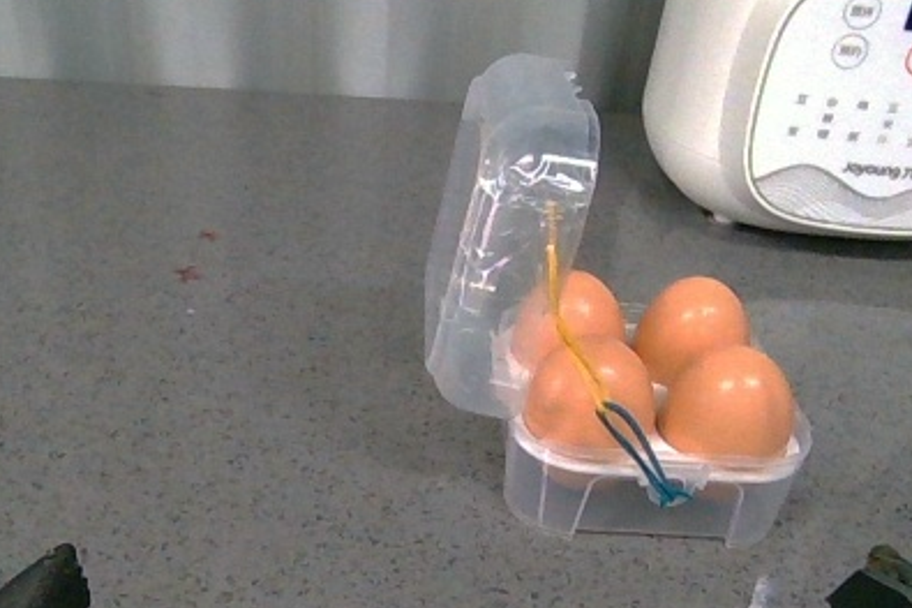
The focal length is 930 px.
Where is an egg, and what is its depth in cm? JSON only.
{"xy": [728, 408], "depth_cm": 29.0}
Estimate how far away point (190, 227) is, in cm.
51.9
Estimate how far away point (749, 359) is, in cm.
29.7
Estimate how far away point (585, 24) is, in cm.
71.6
